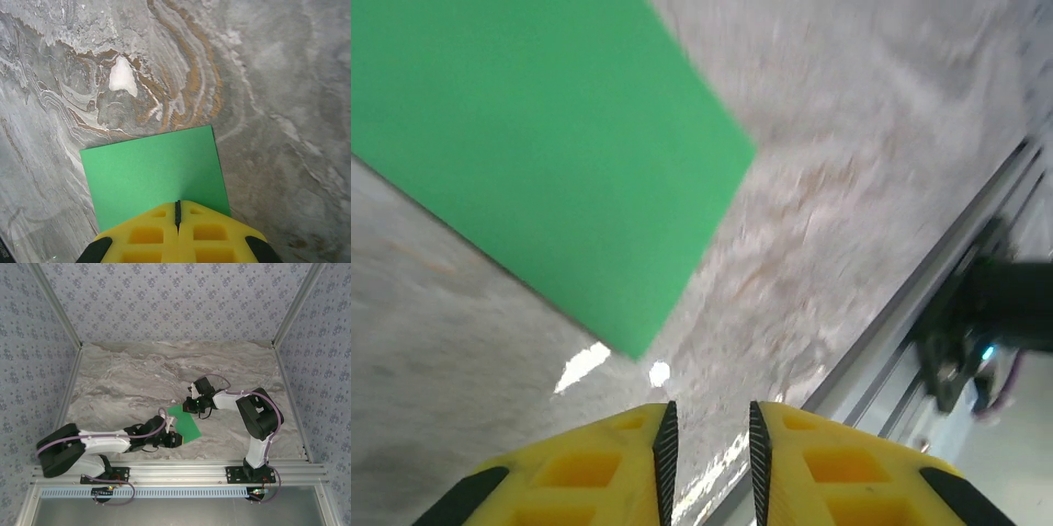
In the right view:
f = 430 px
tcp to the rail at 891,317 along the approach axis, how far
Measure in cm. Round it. about 14 cm
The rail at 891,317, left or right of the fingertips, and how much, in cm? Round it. 10 cm right
